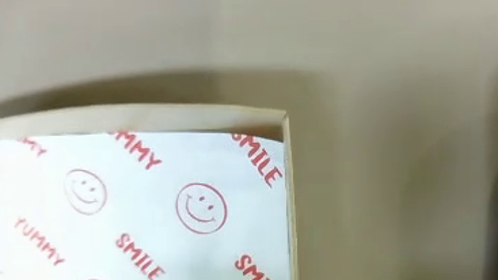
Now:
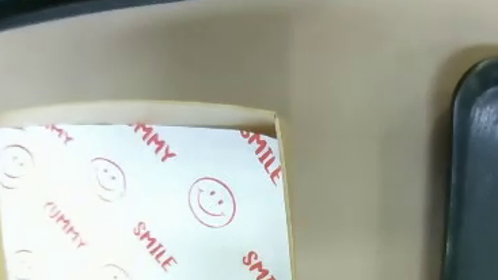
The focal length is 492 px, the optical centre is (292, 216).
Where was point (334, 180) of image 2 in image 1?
[321, 279]
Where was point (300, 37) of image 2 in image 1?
[240, 15]
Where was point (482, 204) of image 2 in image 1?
out of view
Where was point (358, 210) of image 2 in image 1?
out of view
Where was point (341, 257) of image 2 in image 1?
out of view
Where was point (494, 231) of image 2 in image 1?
out of view
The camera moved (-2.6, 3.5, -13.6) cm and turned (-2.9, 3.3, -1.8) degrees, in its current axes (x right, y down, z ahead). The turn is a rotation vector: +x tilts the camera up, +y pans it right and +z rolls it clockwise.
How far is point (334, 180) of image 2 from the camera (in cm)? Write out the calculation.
Match in image 1: (321, 279)
Lens distortion: small
Corrected for the turn = (321, 279) rotated by (2.9, -3.3, 1.8) degrees = (291, 254)
Parallax in y = 254 − 180 = 74 px
Pixels from centre = 254 − 216 = 38 px
Depth = (focal length × move down − pixels from centre × move ahead) / parallax = (492 × 3.5 − 38 × (-13.6)) / 74 = (1722 − (-516.8)) / 74 = 2238.8 / 74 = 30.3 cm
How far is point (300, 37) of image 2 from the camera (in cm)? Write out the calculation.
Match in image 1: (240, 15)
Lens distortion: too large to triangulate
Depth ≈ 27.2 cm
